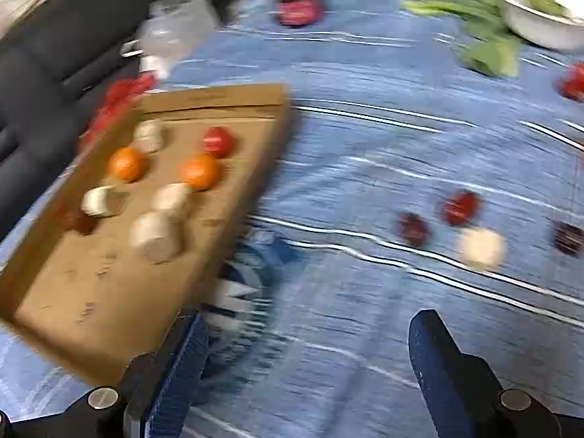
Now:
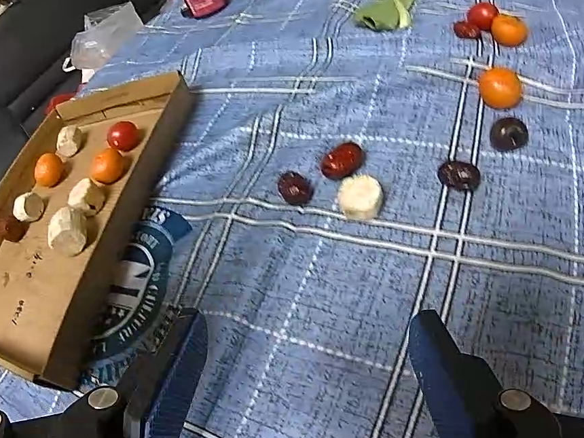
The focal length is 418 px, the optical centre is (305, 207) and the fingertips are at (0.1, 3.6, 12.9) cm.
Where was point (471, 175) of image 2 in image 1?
[580, 240]
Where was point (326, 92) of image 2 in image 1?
[440, 132]
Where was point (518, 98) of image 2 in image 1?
out of view
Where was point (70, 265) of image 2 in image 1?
[155, 273]
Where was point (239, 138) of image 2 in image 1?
[350, 167]
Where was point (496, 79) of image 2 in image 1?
out of view
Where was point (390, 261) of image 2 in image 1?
[503, 314]
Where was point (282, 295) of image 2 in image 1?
[399, 337]
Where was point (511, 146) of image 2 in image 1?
out of view
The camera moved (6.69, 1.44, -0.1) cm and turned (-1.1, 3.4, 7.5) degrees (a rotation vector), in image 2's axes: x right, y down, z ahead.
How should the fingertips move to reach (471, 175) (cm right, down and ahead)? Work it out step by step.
In image 1: (580, 240)
Lens distortion: too large to triangulate
Depth ≈ 24.2 cm
Right of the camera ≈ 10.2 cm
Down from the camera ≈ -2.0 cm
From the fingertips = (right, down, depth) − fingertips = (10.2, -2.0, 24.2) − (0.1, 3.6, 12.9) = (10.1, -5.6, 11.3) cm
Is that point where the fingertips would close? no
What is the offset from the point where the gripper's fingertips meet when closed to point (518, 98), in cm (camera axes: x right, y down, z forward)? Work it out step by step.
In image 1: out of view, so can't triangulate
Depth ≈ 27.4 cm
Right of the camera ≈ 15.8 cm
Down from the camera ≈ -8.1 cm
From the fingertips = (right, down, depth) − fingertips = (15.8, -8.1, 27.4) − (0.1, 3.6, 12.9) = (15.7, -11.7, 14.5) cm
Is that point where the fingertips would close? no
